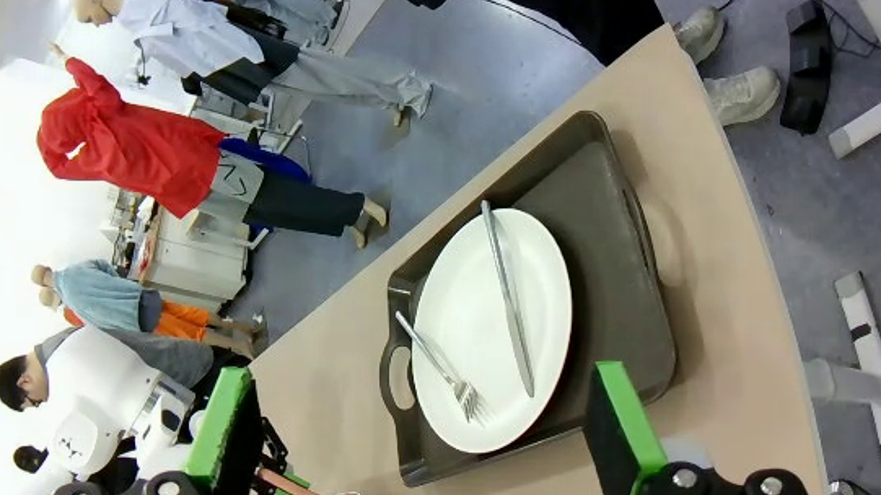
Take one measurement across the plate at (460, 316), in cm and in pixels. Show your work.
Actual span ~ 25.3 cm
Opposite edges: (484, 451), (500, 210)
Apparent span = sqrt((500 - 484)**2 + (451 - 210)**2) = 242 px
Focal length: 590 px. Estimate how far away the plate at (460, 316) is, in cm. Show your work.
Distance = focal length * actual span / apparent span = 590 * 25.3 / 242 = 61.7 cm
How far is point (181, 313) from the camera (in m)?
3.811
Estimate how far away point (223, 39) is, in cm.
227.0
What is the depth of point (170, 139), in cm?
238.6
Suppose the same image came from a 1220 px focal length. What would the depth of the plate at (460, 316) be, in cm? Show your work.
Distance = focal length * actual span / apparent span = 1220 * 25.3 / 242 = 127.5 cm
